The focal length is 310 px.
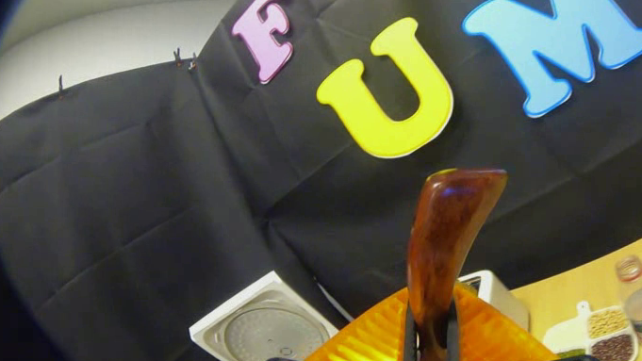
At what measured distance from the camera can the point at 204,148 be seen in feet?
3.450

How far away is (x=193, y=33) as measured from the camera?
1.818 meters

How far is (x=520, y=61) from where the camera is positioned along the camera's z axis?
1.496ft

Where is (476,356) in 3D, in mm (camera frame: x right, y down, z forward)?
(43, 66, 73)

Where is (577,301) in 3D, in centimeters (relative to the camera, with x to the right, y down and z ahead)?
(43.0, 27.0, 36.2)

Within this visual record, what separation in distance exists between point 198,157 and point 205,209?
21.9 cm

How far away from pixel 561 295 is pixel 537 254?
16.9 centimetres

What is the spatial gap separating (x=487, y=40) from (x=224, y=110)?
870 millimetres

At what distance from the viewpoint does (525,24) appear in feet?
1.378

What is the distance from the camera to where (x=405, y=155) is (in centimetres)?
69.5

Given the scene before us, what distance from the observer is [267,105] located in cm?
91.5

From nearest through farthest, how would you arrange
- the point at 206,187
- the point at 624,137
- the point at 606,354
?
1. the point at 606,354
2. the point at 624,137
3. the point at 206,187

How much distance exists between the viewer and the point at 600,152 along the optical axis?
401 millimetres

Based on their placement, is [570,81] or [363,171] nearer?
[570,81]

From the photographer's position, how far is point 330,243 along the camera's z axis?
935mm

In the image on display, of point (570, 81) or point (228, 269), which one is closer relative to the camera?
point (570, 81)

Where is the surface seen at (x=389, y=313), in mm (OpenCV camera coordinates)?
(24, 62, 112)

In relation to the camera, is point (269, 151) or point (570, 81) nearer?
point (570, 81)

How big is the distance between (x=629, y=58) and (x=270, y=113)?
0.946 meters

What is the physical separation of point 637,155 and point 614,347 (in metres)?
0.431

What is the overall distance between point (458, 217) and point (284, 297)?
0.458m

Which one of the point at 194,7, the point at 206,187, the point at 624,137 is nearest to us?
the point at 624,137

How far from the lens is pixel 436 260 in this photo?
86 mm
